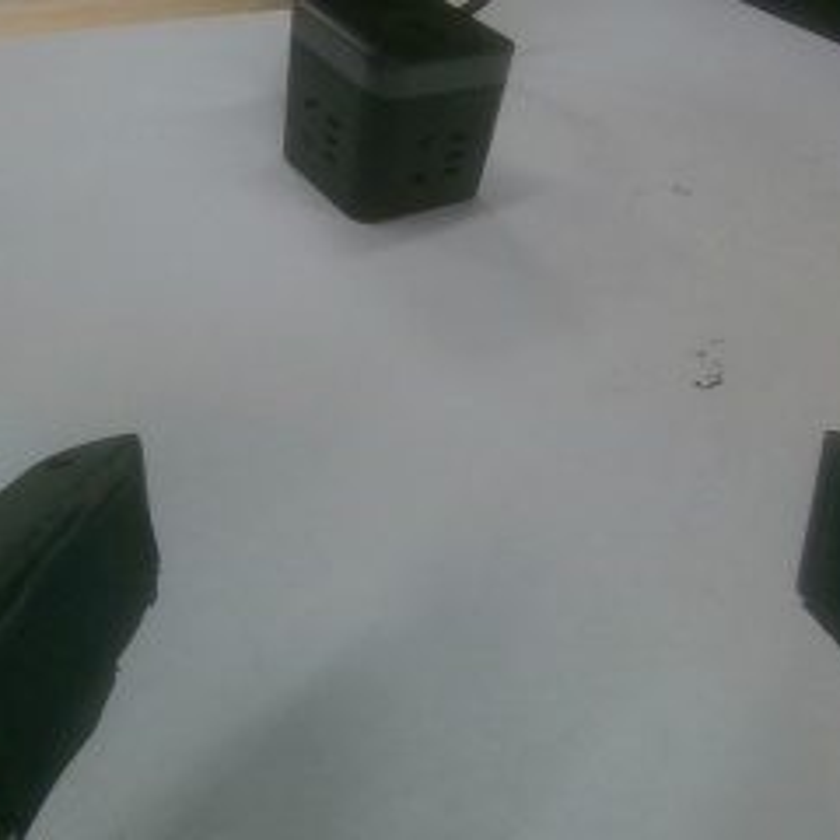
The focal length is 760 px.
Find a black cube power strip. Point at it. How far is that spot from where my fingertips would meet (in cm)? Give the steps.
Where the fingertips would meet: pixel (467, 471), depth ≈ 11.4 cm
Black cube power strip: pixel (400, 64), depth ≈ 23.0 cm
Ahead = object depth - fingertip depth = 23.0 - 11.4 = 11.6 cm
Right of the fingertips ≈ -1.0 cm
Down from the fingertips ≈ -11.6 cm
Straight-line distance = √(ahead² + right² + down²) = √(11.6² + (-1.0)² + (-11.6)²) = 16.4 cm
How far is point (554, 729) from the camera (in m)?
0.148
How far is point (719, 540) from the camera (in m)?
0.190
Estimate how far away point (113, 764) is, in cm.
13.0
